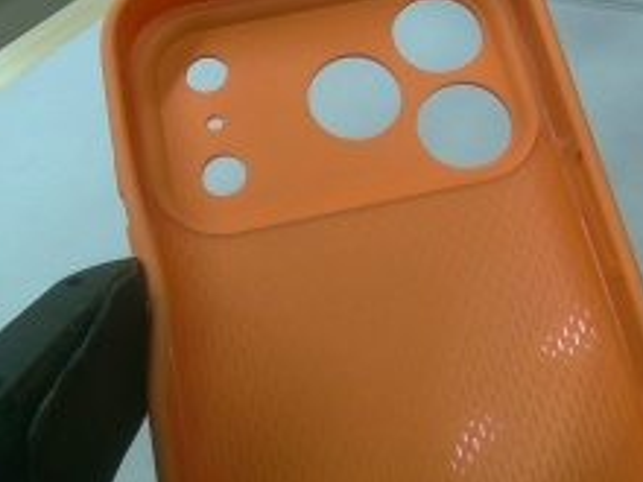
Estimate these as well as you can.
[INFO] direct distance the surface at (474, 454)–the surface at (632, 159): 0.155 m
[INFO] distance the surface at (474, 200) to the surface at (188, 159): 0.043 m
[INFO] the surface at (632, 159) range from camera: 0.203 m
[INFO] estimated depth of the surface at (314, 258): 0.091 m
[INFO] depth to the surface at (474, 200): 0.093 m
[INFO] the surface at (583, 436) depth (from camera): 0.082 m
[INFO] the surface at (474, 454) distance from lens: 0.083 m
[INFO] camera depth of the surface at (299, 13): 0.102 m
